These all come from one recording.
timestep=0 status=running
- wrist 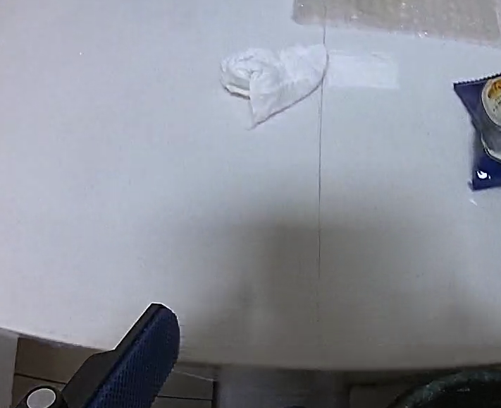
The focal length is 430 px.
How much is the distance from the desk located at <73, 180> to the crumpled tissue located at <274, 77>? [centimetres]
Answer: 14.3
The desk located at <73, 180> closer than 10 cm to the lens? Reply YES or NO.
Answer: NO
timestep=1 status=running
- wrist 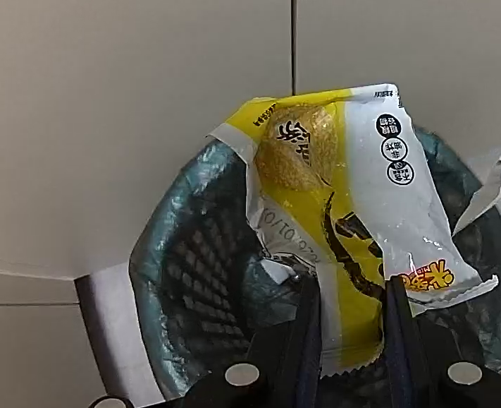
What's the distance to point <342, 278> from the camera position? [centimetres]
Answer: 12.5
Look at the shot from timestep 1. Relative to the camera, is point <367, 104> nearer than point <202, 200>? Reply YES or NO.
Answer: YES
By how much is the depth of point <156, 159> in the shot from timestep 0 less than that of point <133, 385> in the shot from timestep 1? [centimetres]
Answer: 53.6
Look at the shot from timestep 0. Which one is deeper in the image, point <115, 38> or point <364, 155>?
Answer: point <115, 38>
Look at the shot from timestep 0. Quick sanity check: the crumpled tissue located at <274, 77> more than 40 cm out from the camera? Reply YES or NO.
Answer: NO
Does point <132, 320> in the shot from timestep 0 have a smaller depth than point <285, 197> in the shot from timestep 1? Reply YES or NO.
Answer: NO
